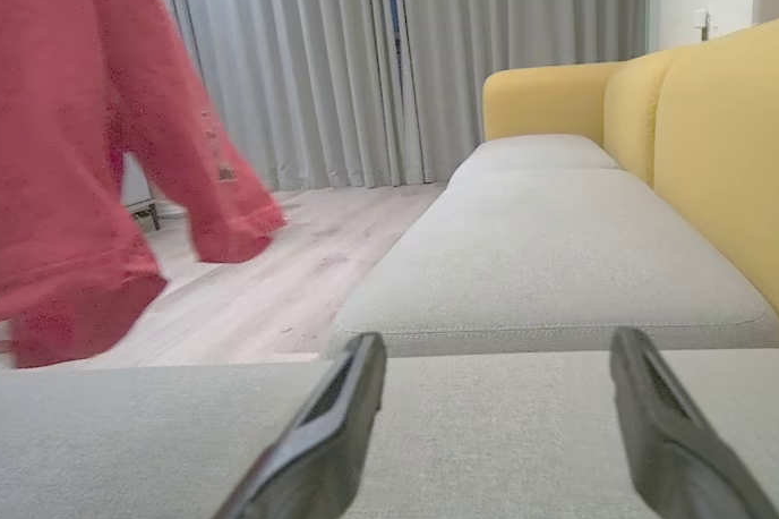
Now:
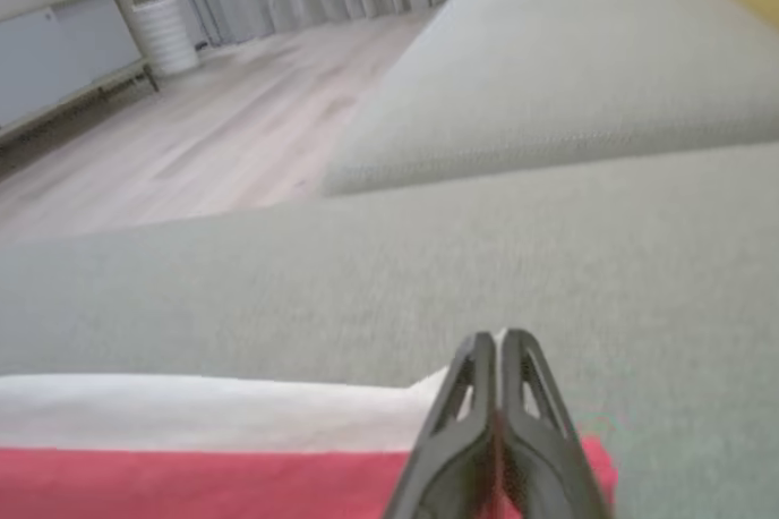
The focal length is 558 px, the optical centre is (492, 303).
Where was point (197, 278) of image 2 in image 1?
[234, 424]
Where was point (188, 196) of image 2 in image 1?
[174, 332]
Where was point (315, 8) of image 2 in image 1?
[320, 174]
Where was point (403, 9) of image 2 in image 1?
[399, 183]
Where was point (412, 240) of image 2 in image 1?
[421, 408]
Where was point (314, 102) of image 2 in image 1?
[308, 256]
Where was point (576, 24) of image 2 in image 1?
[556, 229]
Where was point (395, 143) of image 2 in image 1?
[398, 315]
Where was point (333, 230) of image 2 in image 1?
hidden
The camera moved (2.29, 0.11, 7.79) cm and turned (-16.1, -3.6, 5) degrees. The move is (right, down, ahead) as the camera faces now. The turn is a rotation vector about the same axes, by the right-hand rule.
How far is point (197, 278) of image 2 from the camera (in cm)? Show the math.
Match in image 1: (234, 424)
Lens distortion: small
Without the rotation = (234, 424) rotated by (16.1, 3.6, -5) degrees = (286, 284)
Disparity in x = 286 - 197 = 89 px
Pixels from centre = 286 - 492 = -206 px
Depth = (focal length · move right - pixels from centre · move ahead) / disparity = (558 · 2.29 - (-206) · 7.79) / 89 = (1277.82 - (-1604.74)) / 89 = 2882.56 / 89 = 32.4 cm
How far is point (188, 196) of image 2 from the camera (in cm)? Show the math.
Match in image 1: (174, 332)
Lens distortion: small
Without the rotation = (174, 332) rotated by (16.1, 3.6, -5) degrees = (211, 201)
Disparity in x = 211 - 188 = 23 px
Pixels from centre = 211 - 492 = -281 px
Depth = (focal length · move right - pixels from centre · move ahead) / disparity = (558 · 2.29 - (-281) · 7.79) / 23 = (1277.82 - (-2188.99)) / 23 = 3466.81 / 23 = 150.7 cm
